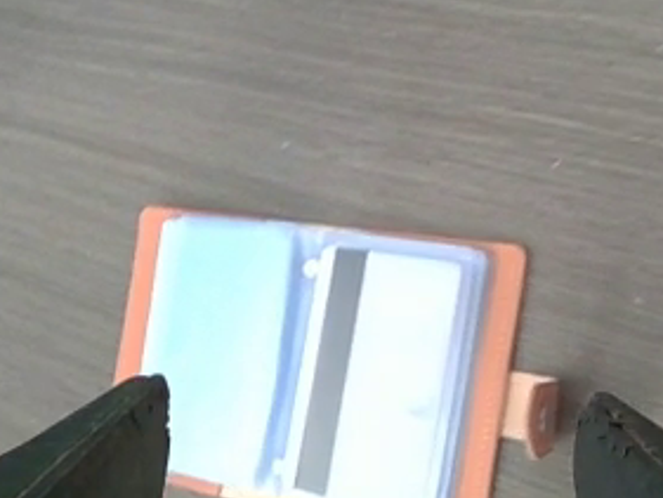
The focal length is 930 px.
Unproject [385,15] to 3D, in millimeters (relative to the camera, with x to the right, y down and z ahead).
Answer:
(20, -86, 344)

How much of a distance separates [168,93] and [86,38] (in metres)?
0.057

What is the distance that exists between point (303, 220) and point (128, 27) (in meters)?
0.128

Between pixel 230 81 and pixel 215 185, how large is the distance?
0.138ft

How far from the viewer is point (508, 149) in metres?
0.312

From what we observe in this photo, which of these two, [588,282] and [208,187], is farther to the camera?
[208,187]

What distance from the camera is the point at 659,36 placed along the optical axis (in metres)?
0.294

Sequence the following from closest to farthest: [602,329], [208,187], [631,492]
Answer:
[631,492] < [602,329] < [208,187]

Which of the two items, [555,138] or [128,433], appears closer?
[128,433]

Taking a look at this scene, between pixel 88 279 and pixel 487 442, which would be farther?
pixel 88 279

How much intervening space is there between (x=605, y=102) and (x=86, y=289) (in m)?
0.222

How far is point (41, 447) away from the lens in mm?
114

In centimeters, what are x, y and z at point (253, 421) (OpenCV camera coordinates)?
(-2.8, 6.2, 33.2)

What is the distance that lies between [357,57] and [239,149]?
0.059 meters

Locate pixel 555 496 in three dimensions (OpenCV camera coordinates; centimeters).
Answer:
(7.1, 7.8, 28.4)

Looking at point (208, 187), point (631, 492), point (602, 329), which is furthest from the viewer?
point (208, 187)

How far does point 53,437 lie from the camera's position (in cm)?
11.9

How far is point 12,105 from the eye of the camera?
1.417ft

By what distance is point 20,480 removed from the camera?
0.102m

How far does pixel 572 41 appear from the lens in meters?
0.308

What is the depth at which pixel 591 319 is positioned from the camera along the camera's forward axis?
28.8cm

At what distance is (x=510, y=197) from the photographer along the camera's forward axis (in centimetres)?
30.8
